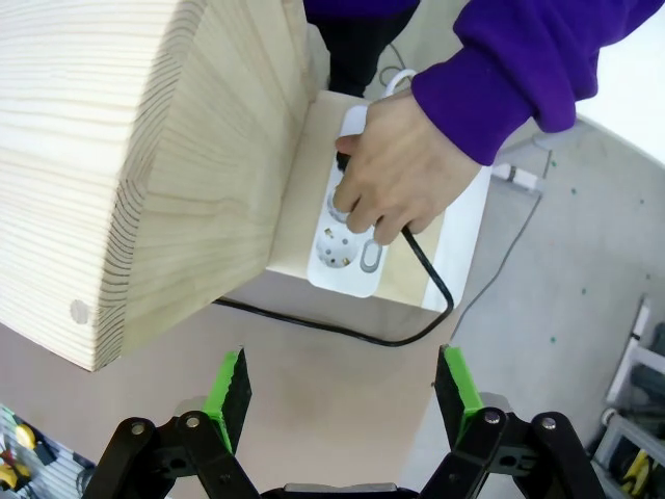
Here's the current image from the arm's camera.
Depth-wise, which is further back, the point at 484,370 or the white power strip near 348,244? The point at 484,370
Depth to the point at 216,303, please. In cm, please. 44.5 centimeters
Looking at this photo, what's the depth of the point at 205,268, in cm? 19.6 centimeters
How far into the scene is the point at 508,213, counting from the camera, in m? 1.349 meters
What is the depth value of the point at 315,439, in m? 0.457 meters
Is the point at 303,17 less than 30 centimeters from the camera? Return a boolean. True
